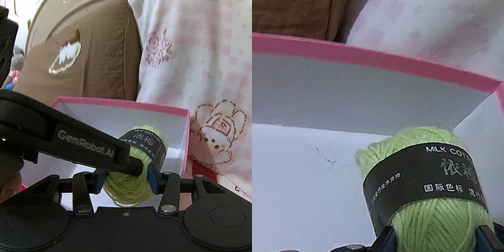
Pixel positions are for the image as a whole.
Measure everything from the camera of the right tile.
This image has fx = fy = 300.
Depth-wise, of the surface at (274, 128) and the light green yarn ball seen at (431, 225), the nearer is the light green yarn ball seen at (431, 225).
The range from the camera to the surface at (456, 178) is 0.138 metres.
In camera coordinates, the surface at (303, 132) has a depth of 0.271 metres.
Comparing the surface at (268, 174) and the surface at (424, 181), the smaller distance from the camera belongs to the surface at (424, 181).
Relative to the camera, the surface at (285, 211) sits at a depth of 0.232 metres.
Looking through the camera, the surface at (486, 130) is about 0.237 metres away.
A straight line from the light green yarn ball seen at (431, 225) to the surface at (456, 178) would be 0.025 metres long.
